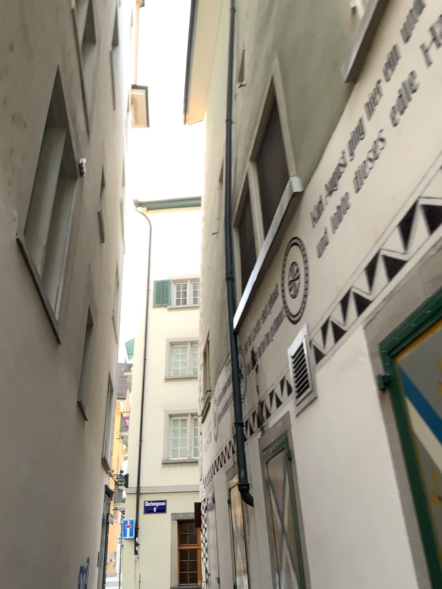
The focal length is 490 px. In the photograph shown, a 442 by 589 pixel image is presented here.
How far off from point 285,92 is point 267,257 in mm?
1530

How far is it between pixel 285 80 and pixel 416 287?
2.56 m

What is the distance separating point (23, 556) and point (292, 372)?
8.44 feet

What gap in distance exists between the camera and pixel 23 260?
11.5ft

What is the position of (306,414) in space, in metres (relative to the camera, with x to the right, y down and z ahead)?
(0.62, 0.90, 3.66)

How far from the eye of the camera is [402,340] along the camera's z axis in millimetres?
2227

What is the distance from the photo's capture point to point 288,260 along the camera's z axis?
163 inches

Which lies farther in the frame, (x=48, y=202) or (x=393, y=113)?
(x=48, y=202)

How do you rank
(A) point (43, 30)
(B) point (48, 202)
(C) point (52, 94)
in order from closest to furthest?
(A) point (43, 30), (C) point (52, 94), (B) point (48, 202)

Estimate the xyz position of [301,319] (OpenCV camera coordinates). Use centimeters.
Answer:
(61, 21, 379)

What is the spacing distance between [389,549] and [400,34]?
2.43 metres

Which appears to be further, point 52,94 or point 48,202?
point 48,202

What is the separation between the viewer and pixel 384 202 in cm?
243

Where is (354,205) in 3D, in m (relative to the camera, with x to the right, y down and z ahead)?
(0.75, -0.50, 2.81)

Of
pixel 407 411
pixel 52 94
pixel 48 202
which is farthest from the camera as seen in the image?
pixel 48 202

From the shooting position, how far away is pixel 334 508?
3039 mm

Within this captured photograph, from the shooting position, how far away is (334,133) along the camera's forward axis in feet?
10.2

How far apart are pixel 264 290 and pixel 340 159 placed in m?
2.07

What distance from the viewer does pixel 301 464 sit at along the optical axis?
12.2 feet

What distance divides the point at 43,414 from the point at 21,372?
1205mm

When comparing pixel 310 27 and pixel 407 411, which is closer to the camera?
pixel 407 411

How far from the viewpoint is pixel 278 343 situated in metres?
4.41

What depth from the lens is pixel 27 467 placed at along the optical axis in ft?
13.2
